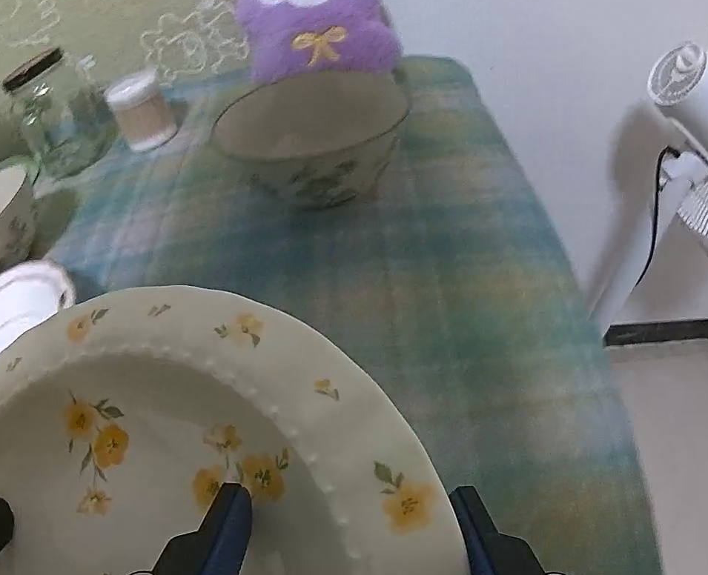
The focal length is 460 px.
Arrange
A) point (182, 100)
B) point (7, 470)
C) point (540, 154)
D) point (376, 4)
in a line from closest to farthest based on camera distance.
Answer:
point (7, 470), point (376, 4), point (182, 100), point (540, 154)

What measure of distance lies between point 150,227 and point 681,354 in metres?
1.237

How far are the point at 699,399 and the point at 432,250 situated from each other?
1.082 metres

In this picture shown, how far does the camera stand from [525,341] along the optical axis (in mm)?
228

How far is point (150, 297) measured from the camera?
0.134 meters

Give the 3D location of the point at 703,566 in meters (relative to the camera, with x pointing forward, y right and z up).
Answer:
(0.652, 0.803, -0.566)

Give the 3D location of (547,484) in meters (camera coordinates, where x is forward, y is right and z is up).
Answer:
(0.177, 0.088, -0.084)

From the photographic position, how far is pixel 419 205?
30.5cm

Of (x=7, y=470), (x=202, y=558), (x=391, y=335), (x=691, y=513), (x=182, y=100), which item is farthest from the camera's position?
(x=691, y=513)

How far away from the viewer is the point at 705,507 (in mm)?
735

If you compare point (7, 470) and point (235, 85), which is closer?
point (7, 470)

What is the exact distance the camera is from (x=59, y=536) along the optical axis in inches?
4.42

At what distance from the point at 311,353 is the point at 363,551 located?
0.052 meters

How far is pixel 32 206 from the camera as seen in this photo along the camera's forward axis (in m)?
0.315

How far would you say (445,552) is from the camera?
81 mm

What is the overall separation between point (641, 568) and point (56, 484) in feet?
0.785

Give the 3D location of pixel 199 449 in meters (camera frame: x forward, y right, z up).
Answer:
(0.121, -0.045, -0.045)

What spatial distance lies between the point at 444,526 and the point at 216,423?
0.225 ft

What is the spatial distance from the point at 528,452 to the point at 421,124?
289mm

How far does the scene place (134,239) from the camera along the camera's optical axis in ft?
1.068

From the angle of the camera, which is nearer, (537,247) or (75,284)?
(537,247)

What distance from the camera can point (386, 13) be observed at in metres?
0.457

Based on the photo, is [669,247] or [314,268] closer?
[314,268]
